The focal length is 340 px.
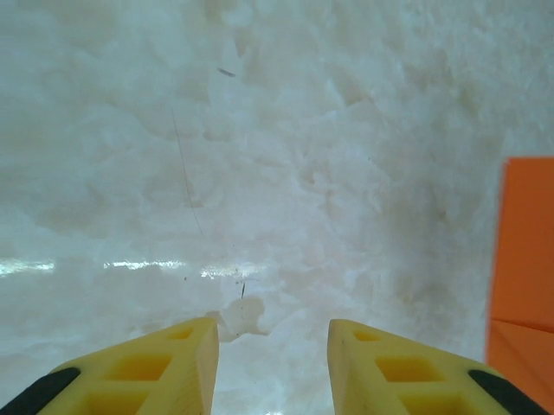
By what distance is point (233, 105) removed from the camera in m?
0.225

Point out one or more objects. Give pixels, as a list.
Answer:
- orange paper (524, 259)

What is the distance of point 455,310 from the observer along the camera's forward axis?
31.7cm

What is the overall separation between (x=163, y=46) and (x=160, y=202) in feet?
0.316

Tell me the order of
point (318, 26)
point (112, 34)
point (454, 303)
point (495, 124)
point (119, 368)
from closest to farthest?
point (119, 368)
point (112, 34)
point (318, 26)
point (454, 303)
point (495, 124)

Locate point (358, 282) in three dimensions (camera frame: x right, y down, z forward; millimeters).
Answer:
(68, 56, 264)

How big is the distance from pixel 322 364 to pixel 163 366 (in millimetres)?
197

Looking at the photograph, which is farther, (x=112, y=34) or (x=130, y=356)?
(x=112, y=34)

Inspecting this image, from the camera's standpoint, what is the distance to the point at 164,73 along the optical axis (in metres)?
0.206

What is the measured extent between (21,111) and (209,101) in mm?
101

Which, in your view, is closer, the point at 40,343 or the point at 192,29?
the point at 40,343

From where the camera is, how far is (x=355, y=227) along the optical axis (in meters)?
0.267

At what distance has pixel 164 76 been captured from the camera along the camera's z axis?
0.674 feet

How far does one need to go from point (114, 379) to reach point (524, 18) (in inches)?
22.34

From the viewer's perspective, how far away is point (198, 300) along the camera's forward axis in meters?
0.204

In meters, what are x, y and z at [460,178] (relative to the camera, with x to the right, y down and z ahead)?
(0.188, -0.032, 0.337)

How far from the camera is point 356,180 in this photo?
0.271 meters

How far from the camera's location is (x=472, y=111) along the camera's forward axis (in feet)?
1.165
